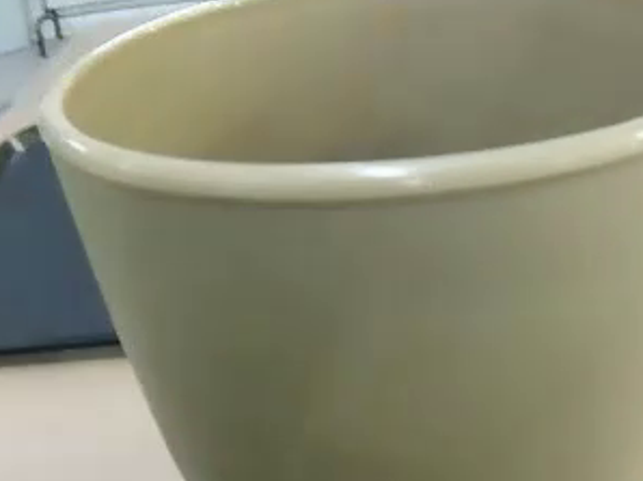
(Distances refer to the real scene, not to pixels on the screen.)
the spot at pixel <180, 39> ↔ the spot at pixel <637, 335> distance: 2.8 inches.
the spot at pixel <180, 39> camera range: 4.1 inches.
the spot at pixel <637, 335> distance to camera: 2.7 inches.
sensor-to-spot at pixel <5, 180> distance: 24.0 inches.
Euclidean distance the spot at pixel <26, 225> to the spot at pixel <24, 313>: 4.7 inches.
